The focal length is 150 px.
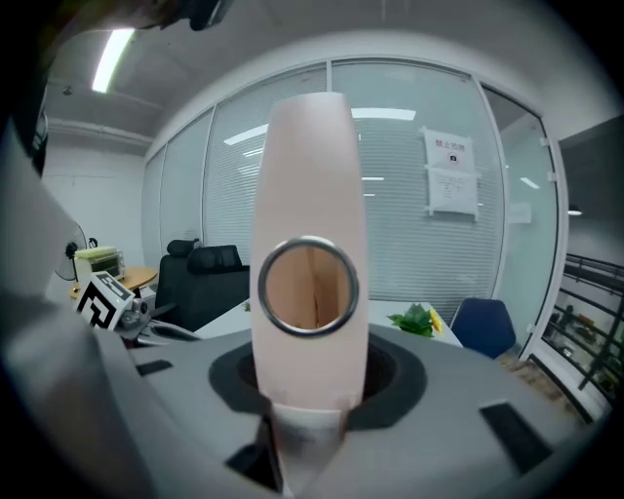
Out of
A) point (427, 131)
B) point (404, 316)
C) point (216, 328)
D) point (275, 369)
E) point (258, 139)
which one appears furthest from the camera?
point (258, 139)

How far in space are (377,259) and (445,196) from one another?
511 mm

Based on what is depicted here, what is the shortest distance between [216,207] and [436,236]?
1.507m

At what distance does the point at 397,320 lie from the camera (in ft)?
1.308

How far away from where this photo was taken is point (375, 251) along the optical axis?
76.9cm

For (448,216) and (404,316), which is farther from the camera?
(448,216)

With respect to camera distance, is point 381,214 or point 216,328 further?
point 381,214

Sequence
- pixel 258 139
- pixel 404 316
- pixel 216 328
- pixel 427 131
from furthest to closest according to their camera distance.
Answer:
pixel 258 139 → pixel 427 131 → pixel 216 328 → pixel 404 316

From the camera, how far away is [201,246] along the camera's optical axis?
106.5 centimetres

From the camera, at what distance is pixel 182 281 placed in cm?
70.7

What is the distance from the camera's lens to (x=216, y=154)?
0.958 m

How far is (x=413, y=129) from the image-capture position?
1.986 ft

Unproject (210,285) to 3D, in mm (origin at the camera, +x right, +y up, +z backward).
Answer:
(-685, -234, -793)

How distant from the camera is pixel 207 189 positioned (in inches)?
40.23

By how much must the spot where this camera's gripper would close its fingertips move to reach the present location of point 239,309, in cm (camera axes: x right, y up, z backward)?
(-38.9, -25.6, -54.9)

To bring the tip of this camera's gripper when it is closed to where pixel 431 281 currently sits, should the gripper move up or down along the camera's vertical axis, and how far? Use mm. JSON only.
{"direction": "down", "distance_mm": 134}

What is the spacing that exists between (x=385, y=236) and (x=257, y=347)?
0.795 m

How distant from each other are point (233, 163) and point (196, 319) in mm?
1102

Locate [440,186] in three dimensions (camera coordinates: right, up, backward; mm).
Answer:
(647, 327, -611)

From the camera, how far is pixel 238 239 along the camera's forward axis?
38.88 inches

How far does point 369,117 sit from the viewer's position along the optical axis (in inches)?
26.06

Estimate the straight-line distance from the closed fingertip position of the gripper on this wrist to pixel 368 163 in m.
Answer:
0.845

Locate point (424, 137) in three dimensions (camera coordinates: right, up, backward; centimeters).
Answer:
(59.3, 61.6, -59.3)

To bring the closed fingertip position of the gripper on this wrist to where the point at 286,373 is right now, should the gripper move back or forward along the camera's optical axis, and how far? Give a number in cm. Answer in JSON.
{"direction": "back", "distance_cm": 4.7}

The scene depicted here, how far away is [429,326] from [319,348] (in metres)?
0.467

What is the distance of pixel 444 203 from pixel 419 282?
45.3cm

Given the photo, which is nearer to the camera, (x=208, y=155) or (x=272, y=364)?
(x=272, y=364)
